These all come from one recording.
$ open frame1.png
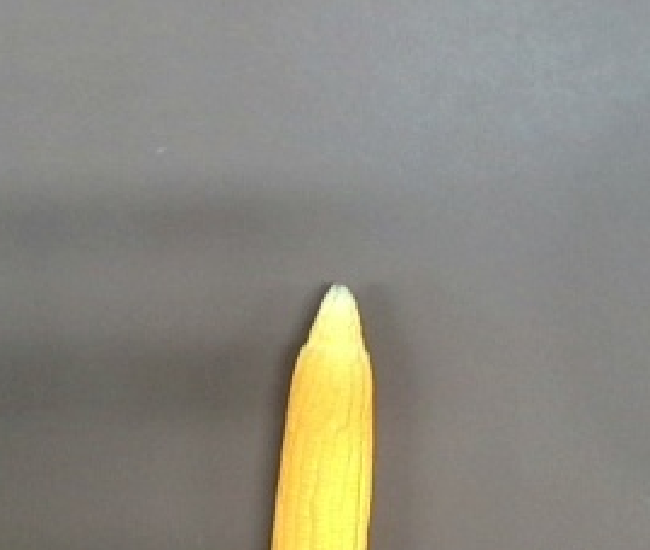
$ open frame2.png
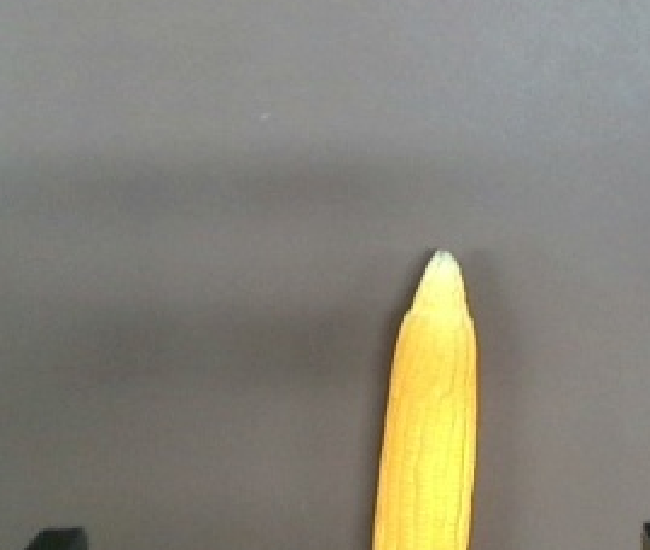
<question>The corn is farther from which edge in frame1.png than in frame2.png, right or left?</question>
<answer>right</answer>
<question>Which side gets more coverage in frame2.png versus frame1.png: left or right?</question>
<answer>left</answer>
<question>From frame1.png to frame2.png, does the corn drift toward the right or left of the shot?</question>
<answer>right</answer>
